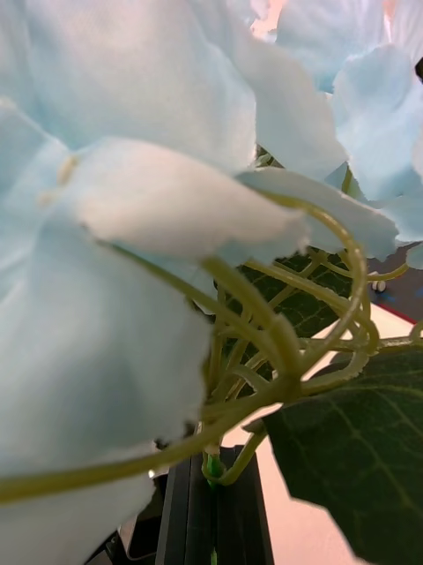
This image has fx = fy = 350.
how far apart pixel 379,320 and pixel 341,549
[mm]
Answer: 370 mm
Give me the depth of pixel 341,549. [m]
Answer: 0.417 m
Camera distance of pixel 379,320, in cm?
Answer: 63.5 cm
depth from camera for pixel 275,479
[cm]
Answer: 52.6 cm
